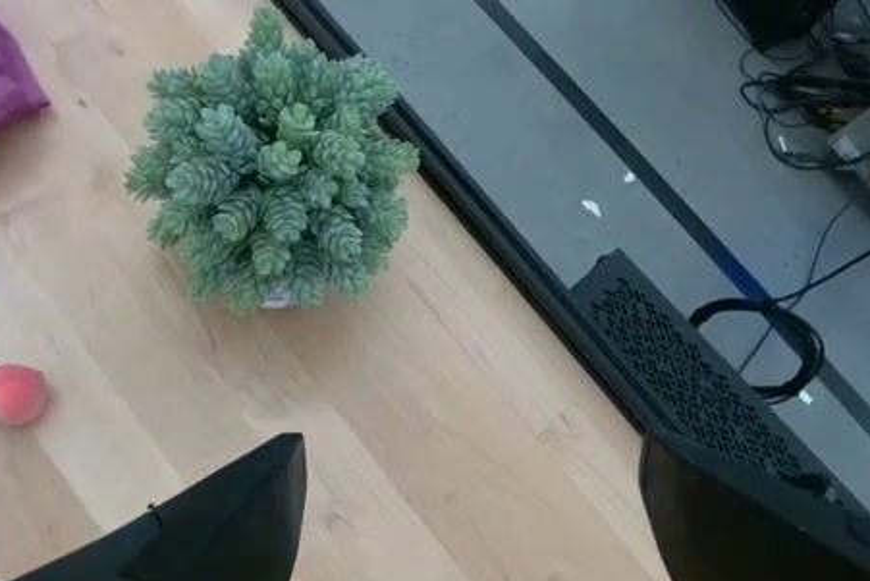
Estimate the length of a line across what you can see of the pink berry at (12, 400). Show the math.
True size ≈ 3.2 cm
Edges: (12, 365), (12, 425)
Size in pixels = 425 - 365 = 60 px
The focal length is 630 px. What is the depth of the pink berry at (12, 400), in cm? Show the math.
Distance from the camera = focal length * true size / size in pixels = 630 * 3.2 / 60 = 33.6 cm
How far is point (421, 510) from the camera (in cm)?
39.0
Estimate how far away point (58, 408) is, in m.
0.358
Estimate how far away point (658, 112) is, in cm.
178.2
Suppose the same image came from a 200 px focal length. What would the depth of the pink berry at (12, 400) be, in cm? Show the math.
Distance from the camera = focal length * true size / size in pixels = 200 * 3.2 / 60 = 10.7 cm
